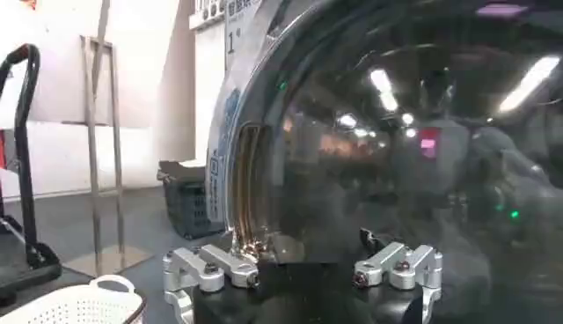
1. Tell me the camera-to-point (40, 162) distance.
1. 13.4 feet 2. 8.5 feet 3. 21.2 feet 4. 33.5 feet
2
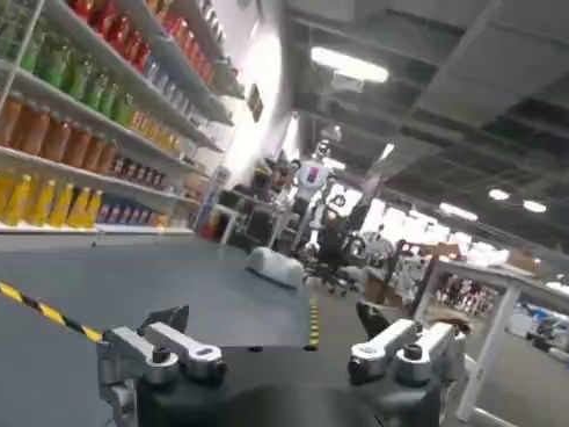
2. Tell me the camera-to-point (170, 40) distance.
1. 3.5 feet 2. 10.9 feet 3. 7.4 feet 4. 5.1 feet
3
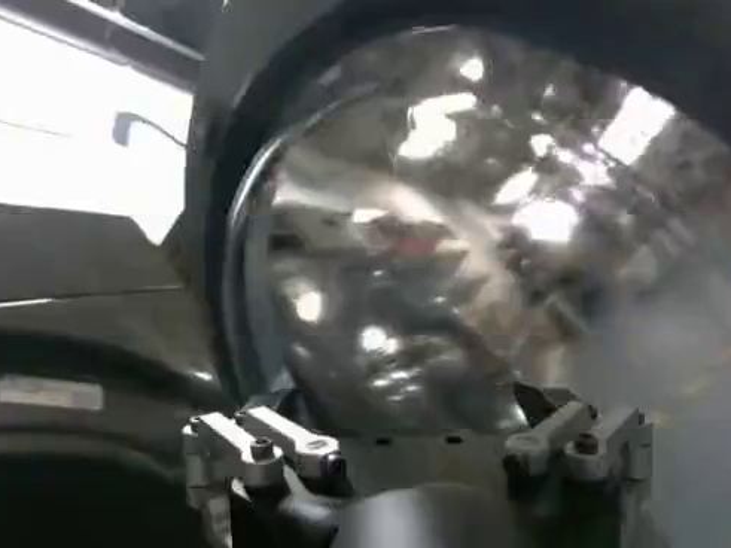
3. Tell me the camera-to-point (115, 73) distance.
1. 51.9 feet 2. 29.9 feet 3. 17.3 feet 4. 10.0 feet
4
